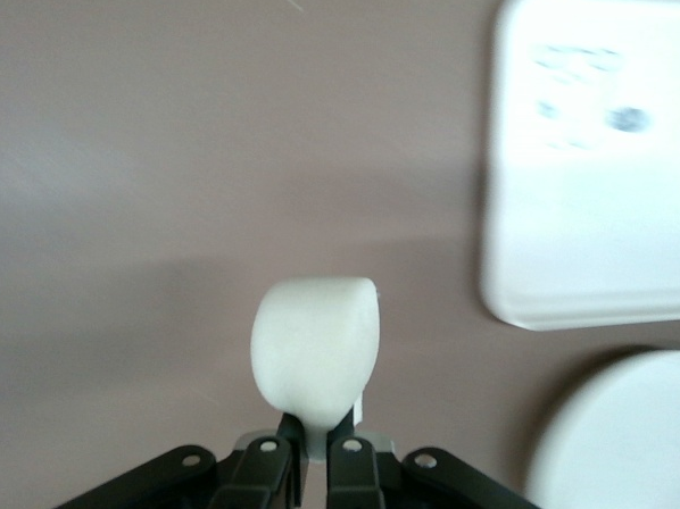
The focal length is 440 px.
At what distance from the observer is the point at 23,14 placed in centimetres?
23.0

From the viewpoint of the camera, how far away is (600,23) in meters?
0.278

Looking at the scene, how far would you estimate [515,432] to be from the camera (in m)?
0.321

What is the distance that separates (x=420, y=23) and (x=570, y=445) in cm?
31.4

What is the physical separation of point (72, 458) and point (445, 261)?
265 mm

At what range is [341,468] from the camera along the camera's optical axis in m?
0.108

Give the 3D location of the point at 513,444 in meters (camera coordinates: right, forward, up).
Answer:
(0.130, 0.323, -0.143)

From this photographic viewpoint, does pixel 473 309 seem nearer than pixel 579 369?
Yes

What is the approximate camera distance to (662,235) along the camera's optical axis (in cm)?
31.2

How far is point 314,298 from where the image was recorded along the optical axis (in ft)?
0.450

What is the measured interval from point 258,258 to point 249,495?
0.187 m

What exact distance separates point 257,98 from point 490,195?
15.9 centimetres

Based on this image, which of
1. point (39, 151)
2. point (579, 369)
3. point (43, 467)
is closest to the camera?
point (39, 151)

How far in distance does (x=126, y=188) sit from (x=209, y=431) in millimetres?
159

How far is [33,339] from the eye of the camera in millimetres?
255

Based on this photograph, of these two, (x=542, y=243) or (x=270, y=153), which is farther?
(x=542, y=243)

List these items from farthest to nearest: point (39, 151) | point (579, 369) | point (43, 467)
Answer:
point (579, 369) → point (43, 467) → point (39, 151)

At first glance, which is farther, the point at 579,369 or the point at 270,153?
the point at 579,369

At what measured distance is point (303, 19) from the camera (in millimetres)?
253

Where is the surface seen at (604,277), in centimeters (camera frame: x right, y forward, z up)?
(18.9, 30.9, -1.7)

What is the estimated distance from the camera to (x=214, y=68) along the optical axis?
0.818 ft

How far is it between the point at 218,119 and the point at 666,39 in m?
0.295

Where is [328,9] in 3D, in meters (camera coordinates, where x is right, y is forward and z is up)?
(-0.007, 0.254, 0.140)
